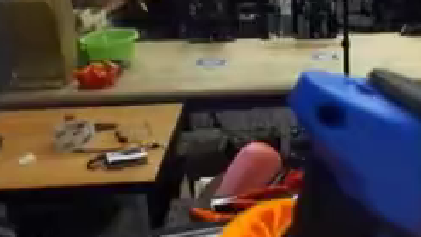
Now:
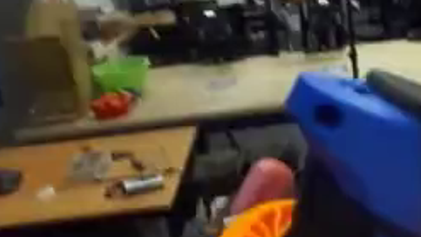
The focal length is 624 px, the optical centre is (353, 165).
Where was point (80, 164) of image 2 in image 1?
[63, 133]
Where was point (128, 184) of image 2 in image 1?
[111, 157]
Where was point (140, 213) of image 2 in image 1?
[122, 187]
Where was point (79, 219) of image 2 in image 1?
[59, 188]
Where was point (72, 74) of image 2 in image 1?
[59, 40]
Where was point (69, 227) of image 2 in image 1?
[48, 196]
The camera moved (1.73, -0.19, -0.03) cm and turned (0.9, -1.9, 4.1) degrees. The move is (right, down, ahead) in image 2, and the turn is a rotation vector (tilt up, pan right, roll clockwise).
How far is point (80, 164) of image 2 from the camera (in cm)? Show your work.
In image 1: (63, 133)
Lens distortion: small
Without the rotation = (63, 133) rotated by (-0.9, 1.9, -4.1) degrees = (87, 163)
Shift in x = 87 - 80 = 7 px, too small to triangulate
Estimated depth ≈ 172.8 cm
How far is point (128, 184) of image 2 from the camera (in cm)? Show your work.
In image 1: (111, 157)
Lens distortion: small
Without the rotation = (111, 157) rotated by (-0.9, 1.9, -4.1) degrees = (135, 183)
Shift in x = 135 - 128 = 7 px, too small to triangulate
Estimated depth ≈ 153.7 cm
